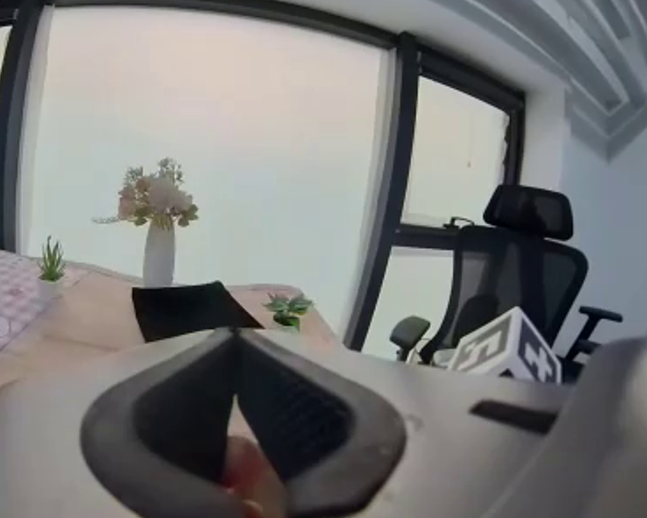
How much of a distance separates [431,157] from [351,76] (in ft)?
1.768

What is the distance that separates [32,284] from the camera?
1.297ft

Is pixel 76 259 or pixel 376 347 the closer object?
pixel 76 259

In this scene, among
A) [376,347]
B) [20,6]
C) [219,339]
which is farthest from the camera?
[376,347]

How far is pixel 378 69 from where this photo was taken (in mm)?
1059

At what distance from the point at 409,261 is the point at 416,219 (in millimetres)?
204

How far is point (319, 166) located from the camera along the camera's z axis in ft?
3.601

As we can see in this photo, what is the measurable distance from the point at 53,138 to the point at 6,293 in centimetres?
77.7

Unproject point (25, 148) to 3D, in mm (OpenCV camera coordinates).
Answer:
(-1211, -407, 584)

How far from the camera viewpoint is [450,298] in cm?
109.6

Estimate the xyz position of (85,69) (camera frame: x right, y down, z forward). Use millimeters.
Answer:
(-906, -738, 591)

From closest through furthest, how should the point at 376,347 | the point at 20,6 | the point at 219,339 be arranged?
the point at 219,339, the point at 20,6, the point at 376,347

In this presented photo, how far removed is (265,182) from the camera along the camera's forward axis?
3.383 ft

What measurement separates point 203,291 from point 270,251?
0.535 m

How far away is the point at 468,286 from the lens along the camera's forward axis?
3.587 ft

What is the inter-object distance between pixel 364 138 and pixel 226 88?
0.634 metres

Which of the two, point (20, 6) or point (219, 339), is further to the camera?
point (20, 6)

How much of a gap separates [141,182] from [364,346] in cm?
129.3

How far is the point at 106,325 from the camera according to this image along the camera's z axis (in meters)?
0.412

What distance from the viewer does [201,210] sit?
972 millimetres

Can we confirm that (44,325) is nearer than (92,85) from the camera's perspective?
Yes

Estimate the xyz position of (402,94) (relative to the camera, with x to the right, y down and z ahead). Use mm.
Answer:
(386, -686, 1056)

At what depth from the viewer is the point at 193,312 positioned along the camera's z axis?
54.5cm
